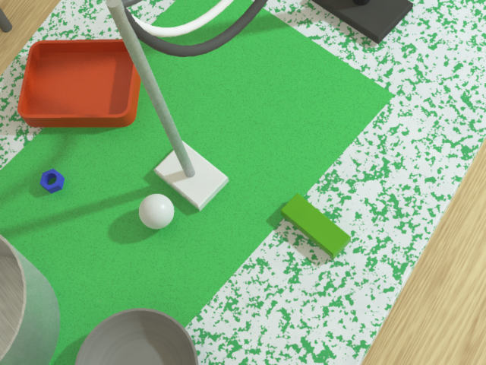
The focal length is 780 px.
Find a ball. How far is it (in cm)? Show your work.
Position in the image: (156, 211)
Endpoints: (139, 211), (173, 211)
Size in pixels = 173 - 139 = 34 px
Physical size ≈ 4.1 cm
Distance from the camera = focal length * physical size / size in pixels = 780 * 4.1 / 34 = 94.1 cm
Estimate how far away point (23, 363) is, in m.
0.852
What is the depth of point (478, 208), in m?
1.576
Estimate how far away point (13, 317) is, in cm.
93.9
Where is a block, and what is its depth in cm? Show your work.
Position in the image: (315, 226)
Endpoints: (288, 202), (342, 248)
Size in pixels = sqrt((342 - 288)^2 + (248 - 202)^2) = 71 px
Physical size ≈ 8.6 cm
Distance from the camera = focal length * physical size / size in pixels = 780 * 8.6 / 71 = 94.5 cm
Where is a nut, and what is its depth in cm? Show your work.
Position in the image: (50, 176)
Endpoints: (42, 173), (61, 188)
Size in pixels = sqrt((61 - 42)^2 + (188 - 173)^2) = 24 px
Physical size ≈ 3.2 cm
Distance from the camera = focal length * physical size / size in pixels = 780 * 3.2 / 24 = 104.0 cm
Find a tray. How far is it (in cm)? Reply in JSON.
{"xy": [79, 84], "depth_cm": 106.4}
